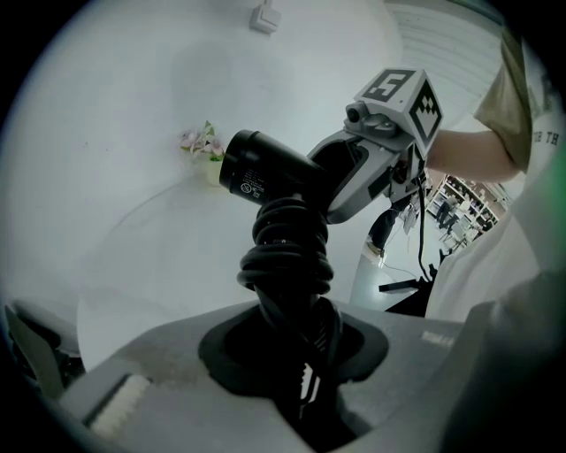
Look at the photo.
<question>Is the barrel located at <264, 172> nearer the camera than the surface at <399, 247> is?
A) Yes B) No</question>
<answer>A)</answer>
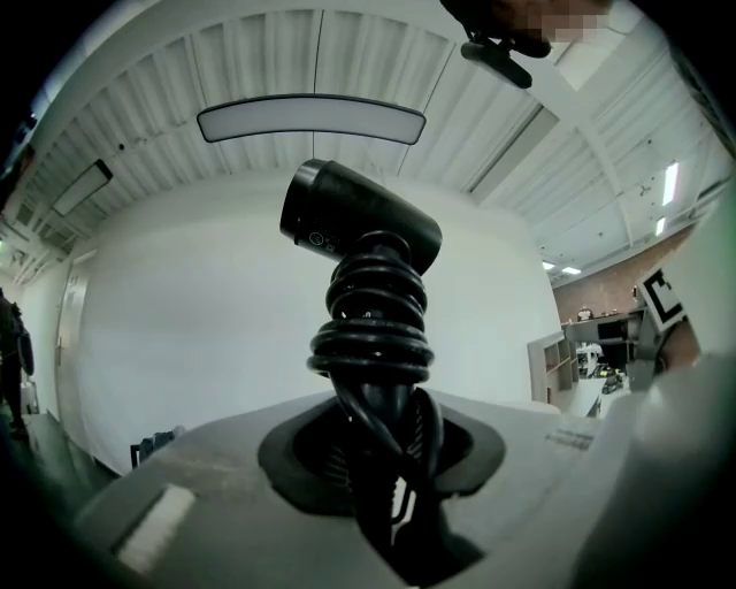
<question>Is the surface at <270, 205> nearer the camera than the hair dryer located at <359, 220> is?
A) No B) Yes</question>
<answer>A)</answer>
